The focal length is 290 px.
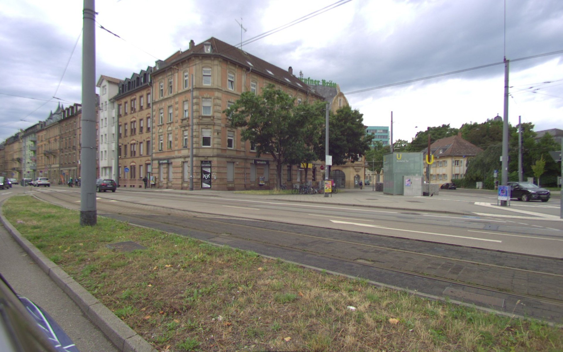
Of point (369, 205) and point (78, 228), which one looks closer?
point (78, 228)

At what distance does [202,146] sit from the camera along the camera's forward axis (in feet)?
112

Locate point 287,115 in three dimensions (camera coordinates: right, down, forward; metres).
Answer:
(1.10, -6.09, 30.83)

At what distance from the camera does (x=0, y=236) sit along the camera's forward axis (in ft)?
24.6

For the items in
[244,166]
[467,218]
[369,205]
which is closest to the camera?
[467,218]

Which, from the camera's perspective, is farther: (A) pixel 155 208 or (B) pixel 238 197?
(B) pixel 238 197

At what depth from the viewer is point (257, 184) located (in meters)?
39.1

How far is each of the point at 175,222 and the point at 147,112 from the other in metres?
36.4

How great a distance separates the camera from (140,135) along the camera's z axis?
42960mm

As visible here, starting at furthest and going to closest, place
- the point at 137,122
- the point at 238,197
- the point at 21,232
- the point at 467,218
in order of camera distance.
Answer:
the point at 137,122 → the point at 238,197 → the point at 467,218 → the point at 21,232

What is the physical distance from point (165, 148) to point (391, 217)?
107 ft

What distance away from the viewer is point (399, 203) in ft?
61.8

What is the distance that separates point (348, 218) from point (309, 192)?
18431 mm

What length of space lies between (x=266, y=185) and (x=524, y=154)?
4715 centimetres

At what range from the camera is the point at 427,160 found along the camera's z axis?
32.8 metres

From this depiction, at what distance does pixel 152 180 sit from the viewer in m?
39.7

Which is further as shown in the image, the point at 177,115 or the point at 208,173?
the point at 208,173

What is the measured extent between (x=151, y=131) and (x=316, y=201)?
96.7 ft

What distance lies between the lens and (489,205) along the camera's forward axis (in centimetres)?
1822

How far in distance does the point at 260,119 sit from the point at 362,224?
18.6 meters

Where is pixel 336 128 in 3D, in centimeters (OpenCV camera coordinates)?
(782, -594, 3838)

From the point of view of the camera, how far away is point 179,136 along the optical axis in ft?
118

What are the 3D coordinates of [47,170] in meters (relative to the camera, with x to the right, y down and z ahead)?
(-53.80, -0.92, 68.38)
